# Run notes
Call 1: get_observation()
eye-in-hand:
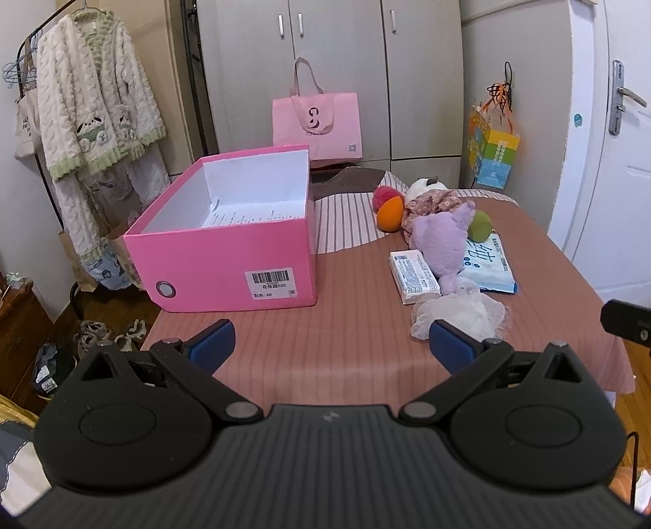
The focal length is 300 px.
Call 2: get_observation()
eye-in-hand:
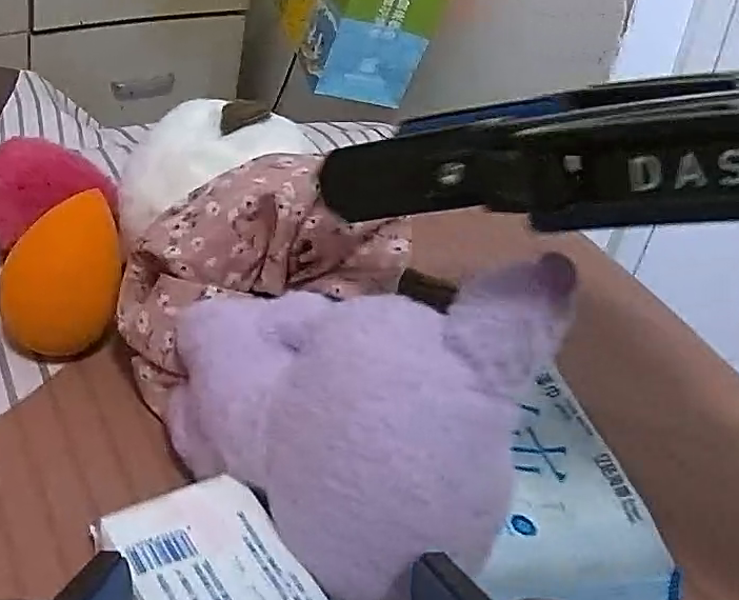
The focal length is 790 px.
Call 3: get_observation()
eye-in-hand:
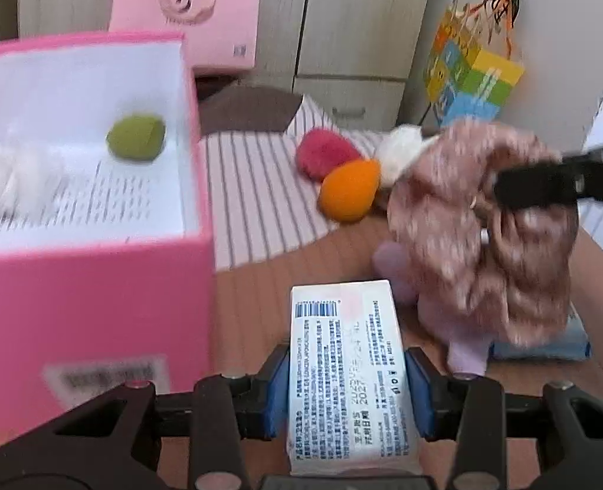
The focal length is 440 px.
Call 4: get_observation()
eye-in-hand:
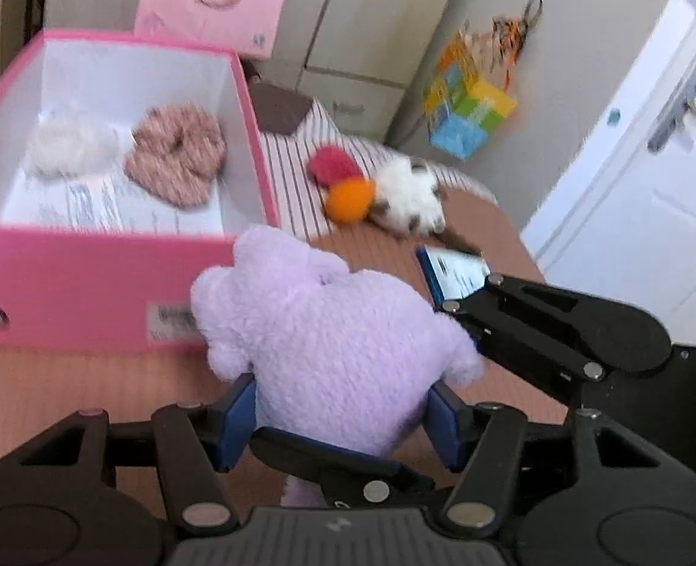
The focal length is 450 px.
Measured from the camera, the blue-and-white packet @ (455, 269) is 433 mm away.
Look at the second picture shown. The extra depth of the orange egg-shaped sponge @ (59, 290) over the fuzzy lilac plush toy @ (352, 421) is 63 mm.
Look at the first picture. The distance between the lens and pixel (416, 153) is 1207 mm.
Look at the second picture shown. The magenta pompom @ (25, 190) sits 257 mm from the camera.
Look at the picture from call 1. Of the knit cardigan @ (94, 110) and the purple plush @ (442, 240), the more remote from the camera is the knit cardigan.
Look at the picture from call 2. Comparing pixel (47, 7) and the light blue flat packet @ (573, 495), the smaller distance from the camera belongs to the light blue flat packet @ (573, 495).
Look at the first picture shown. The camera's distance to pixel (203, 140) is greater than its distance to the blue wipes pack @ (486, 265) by 555 mm.
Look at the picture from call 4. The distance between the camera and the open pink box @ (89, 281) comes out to 206 mm.
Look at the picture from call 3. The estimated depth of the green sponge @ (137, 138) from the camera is 350 mm.
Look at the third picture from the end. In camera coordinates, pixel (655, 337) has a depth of 346 mm.
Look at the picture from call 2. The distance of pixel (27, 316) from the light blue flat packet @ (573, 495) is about 172 mm.
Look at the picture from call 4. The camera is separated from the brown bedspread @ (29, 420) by 209 mm.
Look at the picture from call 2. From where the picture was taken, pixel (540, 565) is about 192 mm away.
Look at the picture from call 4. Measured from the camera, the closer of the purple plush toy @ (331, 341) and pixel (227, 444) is pixel (227, 444).
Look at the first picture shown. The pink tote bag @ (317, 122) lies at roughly 1000 mm from the camera.
